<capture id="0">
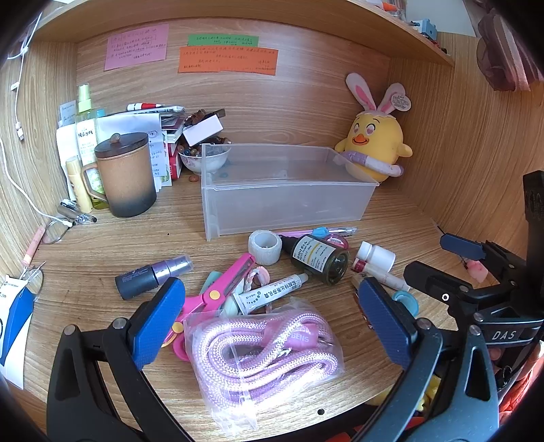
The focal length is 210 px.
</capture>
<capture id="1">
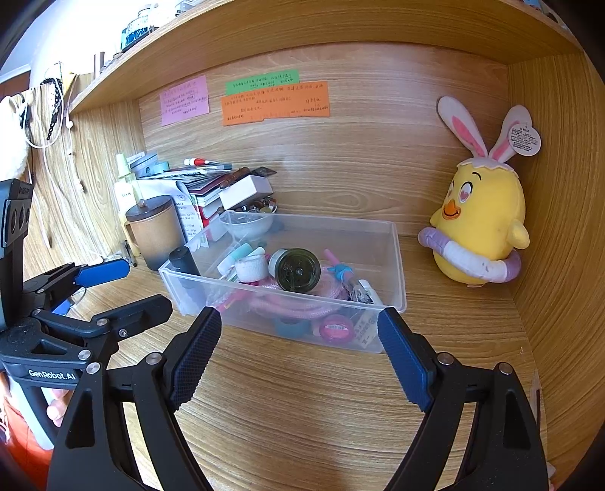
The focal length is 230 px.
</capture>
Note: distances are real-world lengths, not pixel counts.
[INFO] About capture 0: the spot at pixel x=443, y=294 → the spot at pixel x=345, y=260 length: 12.0 cm
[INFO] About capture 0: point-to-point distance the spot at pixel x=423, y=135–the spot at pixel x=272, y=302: 48.0 cm
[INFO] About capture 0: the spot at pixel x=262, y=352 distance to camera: 12.9 cm
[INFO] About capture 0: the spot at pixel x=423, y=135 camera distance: 36.4 cm
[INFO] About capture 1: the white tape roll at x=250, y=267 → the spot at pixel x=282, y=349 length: 9.7 cm
